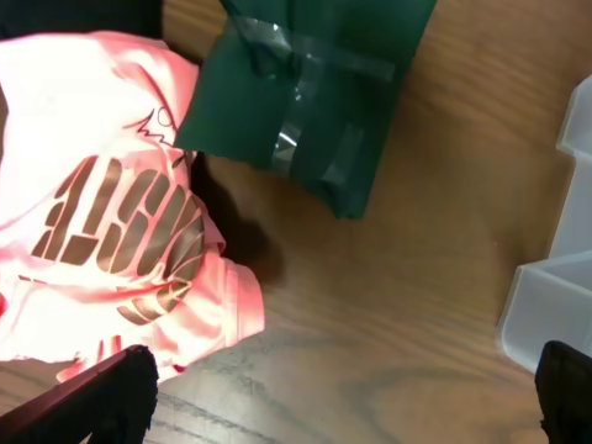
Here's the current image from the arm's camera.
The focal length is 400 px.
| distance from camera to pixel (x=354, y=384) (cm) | 28 |
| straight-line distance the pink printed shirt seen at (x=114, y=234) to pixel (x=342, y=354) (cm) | 16 |
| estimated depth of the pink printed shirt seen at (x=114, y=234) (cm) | 23 |
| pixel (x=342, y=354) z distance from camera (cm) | 28 |
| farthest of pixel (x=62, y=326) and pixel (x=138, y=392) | pixel (x=62, y=326) |
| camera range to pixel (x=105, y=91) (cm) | 25 |
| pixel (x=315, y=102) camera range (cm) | 26 |
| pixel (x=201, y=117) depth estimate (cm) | 25 |
